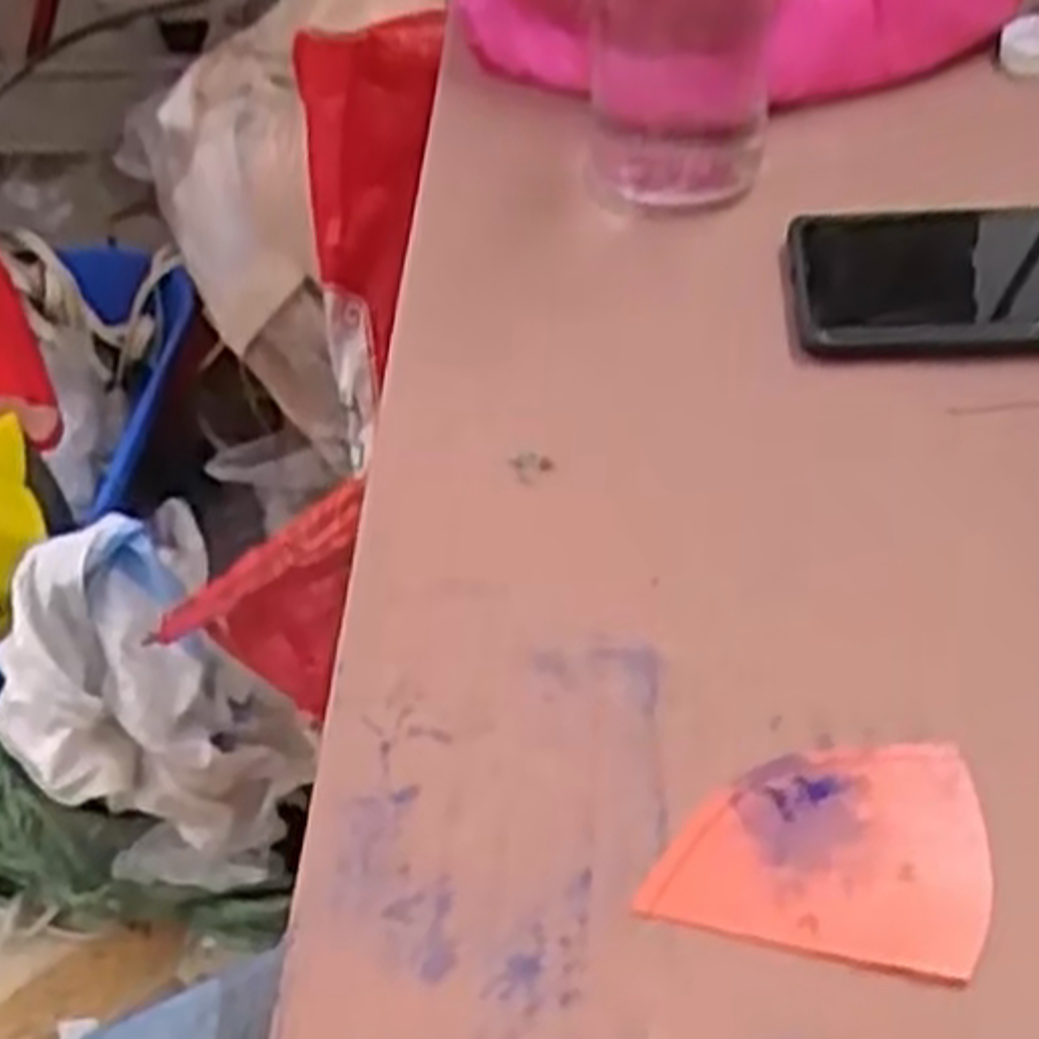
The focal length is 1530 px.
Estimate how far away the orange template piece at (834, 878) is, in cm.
37.8
